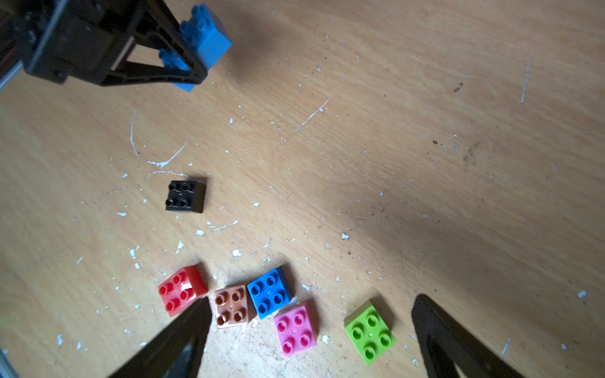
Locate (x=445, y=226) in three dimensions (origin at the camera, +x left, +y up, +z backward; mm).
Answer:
(-138, -36, -210)

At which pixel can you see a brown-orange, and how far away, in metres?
(232, 306), 0.198 metres

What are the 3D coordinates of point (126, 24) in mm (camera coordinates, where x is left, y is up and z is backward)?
(105, 88, -123)

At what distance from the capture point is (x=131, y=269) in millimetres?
239

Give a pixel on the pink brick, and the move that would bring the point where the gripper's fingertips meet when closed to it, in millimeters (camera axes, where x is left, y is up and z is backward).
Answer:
[296,327], offset (9, -65, -92)

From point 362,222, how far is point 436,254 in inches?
2.93

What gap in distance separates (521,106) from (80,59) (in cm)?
37.6

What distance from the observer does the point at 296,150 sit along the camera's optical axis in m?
0.247

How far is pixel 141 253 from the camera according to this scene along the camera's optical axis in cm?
24.2

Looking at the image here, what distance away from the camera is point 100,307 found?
0.764 ft

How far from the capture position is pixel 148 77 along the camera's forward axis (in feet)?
0.531

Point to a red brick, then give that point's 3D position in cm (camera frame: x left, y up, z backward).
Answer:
[181, 290], at (12.2, -9.4, -20.7)

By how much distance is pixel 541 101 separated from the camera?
0.226m

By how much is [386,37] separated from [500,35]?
5.13 inches

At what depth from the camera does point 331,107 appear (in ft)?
0.833

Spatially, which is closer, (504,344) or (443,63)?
(504,344)

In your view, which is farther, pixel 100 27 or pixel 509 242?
pixel 509 242

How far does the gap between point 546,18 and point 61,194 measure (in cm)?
62.8

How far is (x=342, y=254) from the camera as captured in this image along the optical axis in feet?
0.705

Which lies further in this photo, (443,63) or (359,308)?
(443,63)
